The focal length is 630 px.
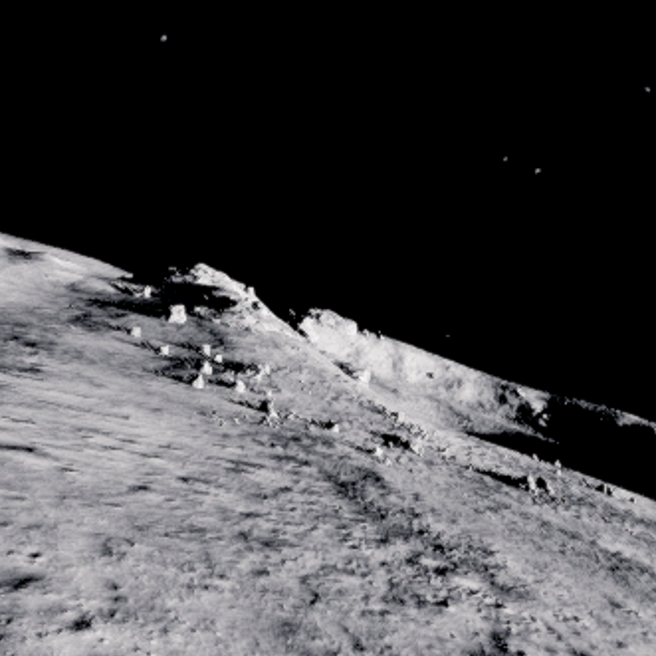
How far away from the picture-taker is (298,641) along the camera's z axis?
986 centimetres

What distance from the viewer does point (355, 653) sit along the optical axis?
1033cm

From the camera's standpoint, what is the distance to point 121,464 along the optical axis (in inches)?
682

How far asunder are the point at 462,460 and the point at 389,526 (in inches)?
1713

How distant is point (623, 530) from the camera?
5120cm

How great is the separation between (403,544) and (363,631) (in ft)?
30.5

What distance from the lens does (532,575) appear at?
2265 centimetres

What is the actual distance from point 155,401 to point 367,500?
16.1m

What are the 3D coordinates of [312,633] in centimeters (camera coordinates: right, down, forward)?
(-23, 472, 1042)

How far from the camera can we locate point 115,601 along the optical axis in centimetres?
865

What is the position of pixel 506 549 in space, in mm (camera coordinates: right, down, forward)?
(7153, 8731, 26082)

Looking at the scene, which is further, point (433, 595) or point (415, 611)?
point (433, 595)

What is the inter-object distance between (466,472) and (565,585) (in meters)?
34.0

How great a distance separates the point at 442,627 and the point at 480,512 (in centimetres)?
2300

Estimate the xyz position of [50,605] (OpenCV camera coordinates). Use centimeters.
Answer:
(-323, 320, 781)

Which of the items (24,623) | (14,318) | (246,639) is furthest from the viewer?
(14,318)

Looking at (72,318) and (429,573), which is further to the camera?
(72,318)

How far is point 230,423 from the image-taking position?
38.3 metres

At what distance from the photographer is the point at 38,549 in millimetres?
9301

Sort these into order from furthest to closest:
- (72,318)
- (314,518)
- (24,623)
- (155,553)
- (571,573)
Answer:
(72,318) → (571,573) → (314,518) → (155,553) → (24,623)

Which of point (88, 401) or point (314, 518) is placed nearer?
point (314, 518)

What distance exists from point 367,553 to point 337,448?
2556 centimetres

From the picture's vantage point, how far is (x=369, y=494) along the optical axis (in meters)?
28.5
